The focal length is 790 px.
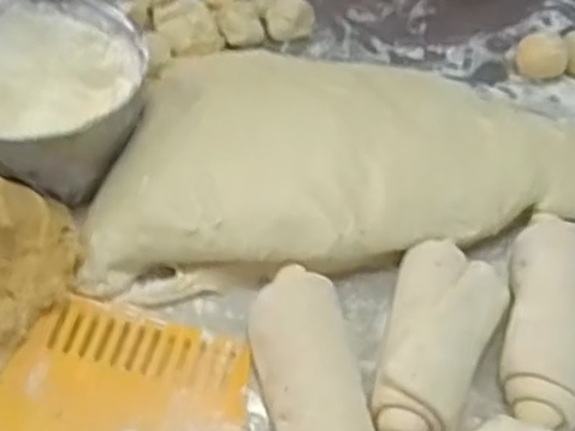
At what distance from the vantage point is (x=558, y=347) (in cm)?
51.7

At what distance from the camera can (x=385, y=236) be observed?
568 millimetres

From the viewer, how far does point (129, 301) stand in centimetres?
57.0

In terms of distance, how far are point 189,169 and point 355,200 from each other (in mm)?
122

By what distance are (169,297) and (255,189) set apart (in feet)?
0.326

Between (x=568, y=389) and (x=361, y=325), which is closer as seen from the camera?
(x=568, y=389)

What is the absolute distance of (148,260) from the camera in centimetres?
57.1

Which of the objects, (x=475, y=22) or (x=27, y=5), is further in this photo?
(x=475, y=22)

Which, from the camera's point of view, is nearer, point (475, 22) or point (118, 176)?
point (118, 176)

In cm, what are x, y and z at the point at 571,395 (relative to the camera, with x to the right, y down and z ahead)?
(18.6, 11.8, 50.9)

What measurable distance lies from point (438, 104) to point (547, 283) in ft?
0.569

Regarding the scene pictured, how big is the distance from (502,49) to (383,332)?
0.341 m

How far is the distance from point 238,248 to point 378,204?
0.344 feet

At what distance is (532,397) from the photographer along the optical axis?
1.650ft

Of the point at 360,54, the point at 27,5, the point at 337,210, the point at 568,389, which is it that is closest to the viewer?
the point at 568,389

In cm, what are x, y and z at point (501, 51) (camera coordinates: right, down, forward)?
(20.5, -15.7, 75.4)

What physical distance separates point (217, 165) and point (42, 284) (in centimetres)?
14.6

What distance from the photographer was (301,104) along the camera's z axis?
2.031 feet

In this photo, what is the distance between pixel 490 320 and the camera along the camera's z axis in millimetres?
543

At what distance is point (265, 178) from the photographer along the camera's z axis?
57.4cm

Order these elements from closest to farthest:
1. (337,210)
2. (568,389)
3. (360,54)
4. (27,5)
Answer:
(568,389), (337,210), (27,5), (360,54)

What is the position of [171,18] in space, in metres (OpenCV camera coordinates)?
(-0.106, -0.179, 0.730)

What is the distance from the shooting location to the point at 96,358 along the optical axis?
524mm
